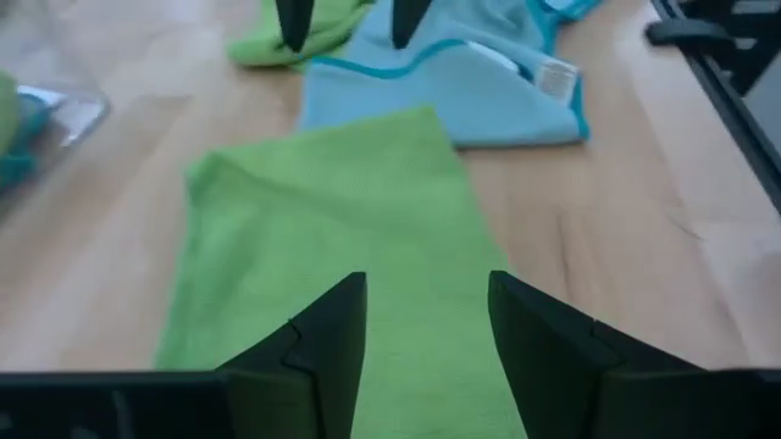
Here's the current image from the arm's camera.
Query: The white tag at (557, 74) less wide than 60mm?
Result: Yes.
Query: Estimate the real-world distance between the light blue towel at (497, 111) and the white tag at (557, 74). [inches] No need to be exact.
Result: 2in.
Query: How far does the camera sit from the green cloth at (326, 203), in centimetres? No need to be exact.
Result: 23cm.
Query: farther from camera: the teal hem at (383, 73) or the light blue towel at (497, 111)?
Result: The teal hem.
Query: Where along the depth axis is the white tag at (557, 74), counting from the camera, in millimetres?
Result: 257mm.
